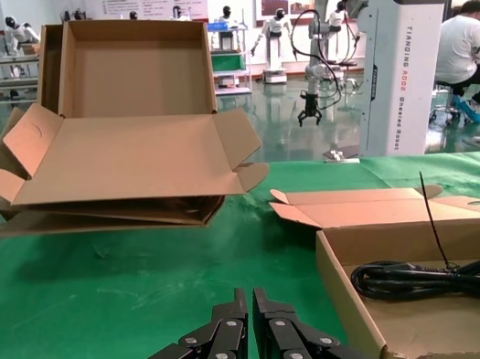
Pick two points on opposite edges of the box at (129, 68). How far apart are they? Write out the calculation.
Physical size ≈ 24.4 cm
Opposite edges: (61, 68), (211, 68)
Apparent size = 211 - 61 = 150 px
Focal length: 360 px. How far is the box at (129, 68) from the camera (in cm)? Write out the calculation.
Depth = focal length × physical size / apparent size = 360 × 24.4 / 150 = 58.6 cm
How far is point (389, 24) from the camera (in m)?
1.607
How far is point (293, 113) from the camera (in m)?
4.148
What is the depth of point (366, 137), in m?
1.923
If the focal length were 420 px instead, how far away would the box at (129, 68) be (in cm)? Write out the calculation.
Depth = focal length × physical size / apparent size = 420 × 24.4 / 150 = 68.3 cm
